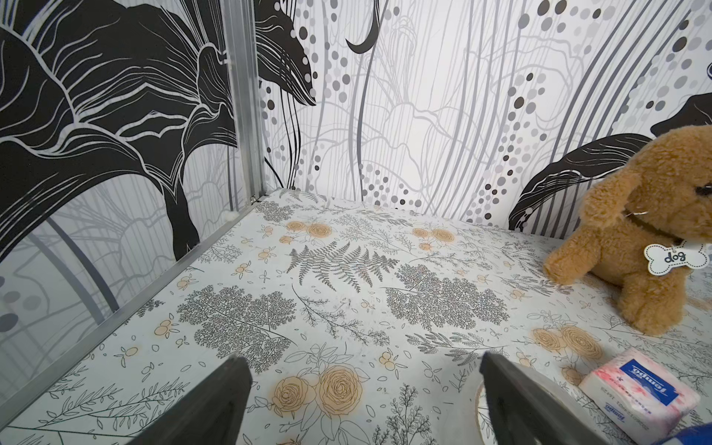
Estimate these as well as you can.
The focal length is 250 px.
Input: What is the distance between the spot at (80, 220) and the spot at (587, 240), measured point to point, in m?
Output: ~0.61 meters
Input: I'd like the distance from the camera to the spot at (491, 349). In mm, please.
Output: ~266 millimeters
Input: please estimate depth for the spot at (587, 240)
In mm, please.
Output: ~351 millimeters
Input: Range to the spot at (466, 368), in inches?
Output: ~10 inches
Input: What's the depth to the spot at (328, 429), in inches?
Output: ~8 inches
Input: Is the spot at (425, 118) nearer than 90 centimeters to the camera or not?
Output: yes
